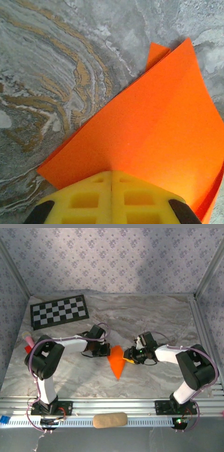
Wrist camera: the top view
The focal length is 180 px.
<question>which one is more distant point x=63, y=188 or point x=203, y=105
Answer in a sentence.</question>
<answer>Point x=203, y=105 is the farther one.</answer>
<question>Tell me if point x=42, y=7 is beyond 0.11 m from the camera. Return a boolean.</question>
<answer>false</answer>
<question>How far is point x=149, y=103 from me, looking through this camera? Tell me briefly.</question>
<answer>About 0.094 m from the camera.</answer>
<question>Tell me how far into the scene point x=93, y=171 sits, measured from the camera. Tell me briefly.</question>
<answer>0.085 m from the camera.</answer>
